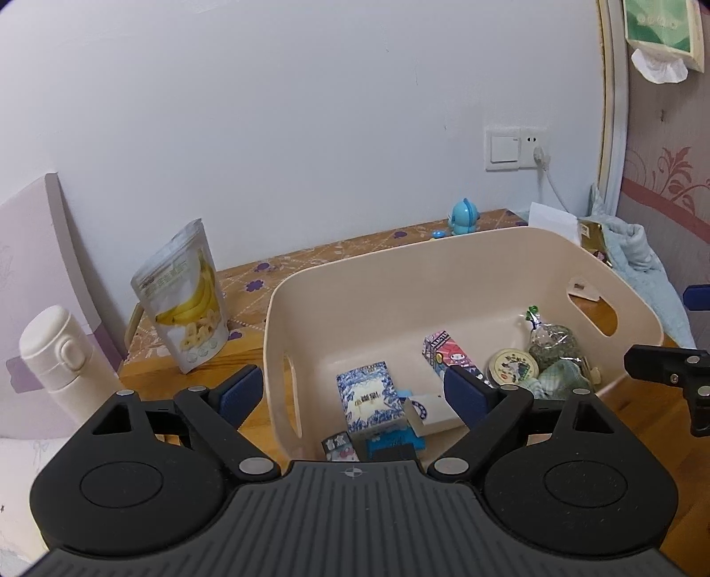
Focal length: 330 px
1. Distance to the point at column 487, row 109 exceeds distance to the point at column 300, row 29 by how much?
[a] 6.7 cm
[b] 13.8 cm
b
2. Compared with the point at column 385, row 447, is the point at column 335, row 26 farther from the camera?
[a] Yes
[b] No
a
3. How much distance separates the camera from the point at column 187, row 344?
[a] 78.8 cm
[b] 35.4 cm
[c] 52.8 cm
b
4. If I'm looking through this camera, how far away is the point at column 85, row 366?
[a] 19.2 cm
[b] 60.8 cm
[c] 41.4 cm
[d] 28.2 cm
a
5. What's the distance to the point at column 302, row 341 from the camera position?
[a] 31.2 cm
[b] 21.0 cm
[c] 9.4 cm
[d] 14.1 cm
a
